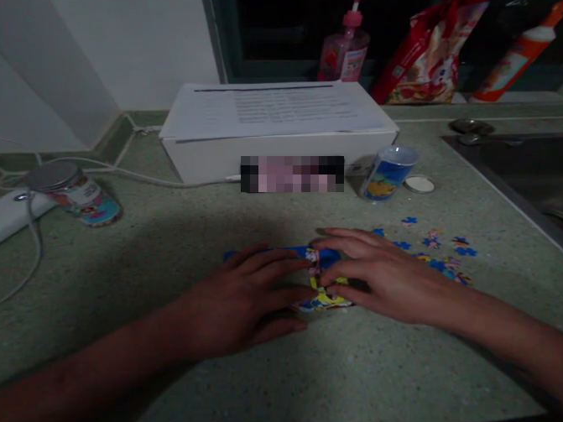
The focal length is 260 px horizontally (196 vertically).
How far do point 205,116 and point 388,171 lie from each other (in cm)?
29.4

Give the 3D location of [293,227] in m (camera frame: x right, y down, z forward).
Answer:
(0.018, 0.032, 0.390)

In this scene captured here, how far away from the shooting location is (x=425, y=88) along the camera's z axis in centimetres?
49.7

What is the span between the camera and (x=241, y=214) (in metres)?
0.407

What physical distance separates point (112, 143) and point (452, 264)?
2.049 ft

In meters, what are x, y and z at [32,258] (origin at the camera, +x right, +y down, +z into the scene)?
(-0.324, 0.080, 0.359)

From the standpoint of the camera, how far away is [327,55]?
461 millimetres

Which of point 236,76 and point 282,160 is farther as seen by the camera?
point 236,76

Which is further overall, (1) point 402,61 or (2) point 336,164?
(1) point 402,61

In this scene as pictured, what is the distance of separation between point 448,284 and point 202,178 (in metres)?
0.370

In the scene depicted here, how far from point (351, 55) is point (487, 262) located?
51.7 centimetres

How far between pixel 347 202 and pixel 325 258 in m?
0.133

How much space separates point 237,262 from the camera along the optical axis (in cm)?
29.3

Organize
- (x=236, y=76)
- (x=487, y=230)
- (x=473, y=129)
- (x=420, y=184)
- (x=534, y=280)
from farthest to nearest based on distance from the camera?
(x=236, y=76) → (x=473, y=129) → (x=420, y=184) → (x=487, y=230) → (x=534, y=280)

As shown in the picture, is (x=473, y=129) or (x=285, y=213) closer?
(x=285, y=213)

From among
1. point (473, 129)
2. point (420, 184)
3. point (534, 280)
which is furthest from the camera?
point (473, 129)

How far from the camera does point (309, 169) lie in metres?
0.420

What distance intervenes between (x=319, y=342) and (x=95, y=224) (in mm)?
359

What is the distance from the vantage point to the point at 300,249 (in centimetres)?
36.6

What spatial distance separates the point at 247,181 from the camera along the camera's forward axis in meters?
0.423

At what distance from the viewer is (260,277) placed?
0.915 feet

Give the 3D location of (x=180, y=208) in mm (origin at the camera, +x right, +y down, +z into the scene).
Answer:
(-159, -6, 418)

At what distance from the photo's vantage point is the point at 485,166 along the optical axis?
1.633 feet
